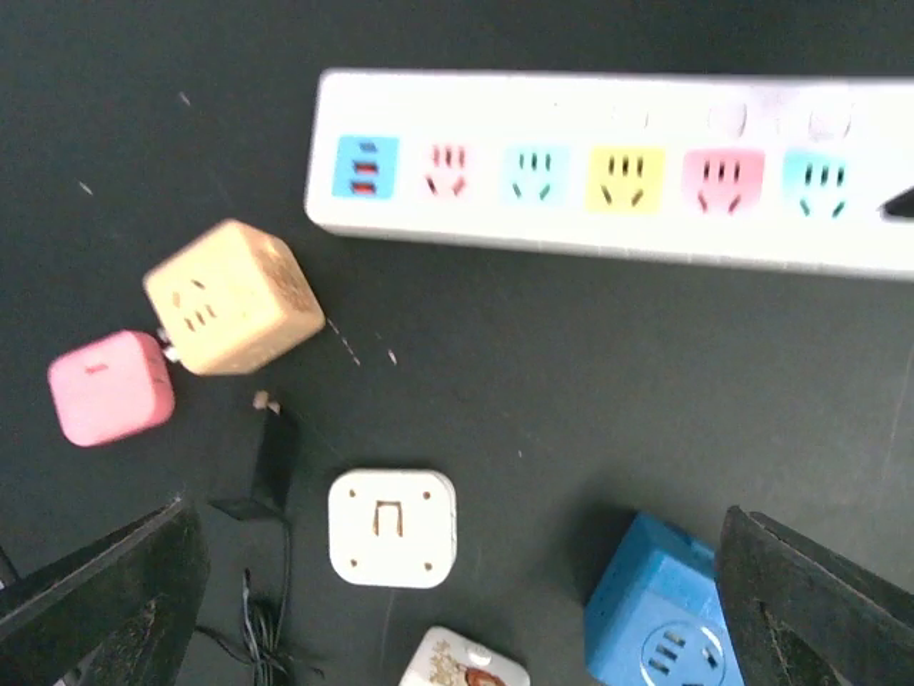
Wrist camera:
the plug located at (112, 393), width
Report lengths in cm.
approx. 7 cm
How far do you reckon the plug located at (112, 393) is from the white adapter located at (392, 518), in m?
approx. 0.18 m
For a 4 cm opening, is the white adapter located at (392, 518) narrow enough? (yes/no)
no
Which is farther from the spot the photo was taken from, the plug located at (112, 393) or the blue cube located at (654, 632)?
the plug
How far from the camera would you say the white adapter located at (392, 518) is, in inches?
approx. 11 in
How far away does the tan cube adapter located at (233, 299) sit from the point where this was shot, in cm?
approx. 26 cm
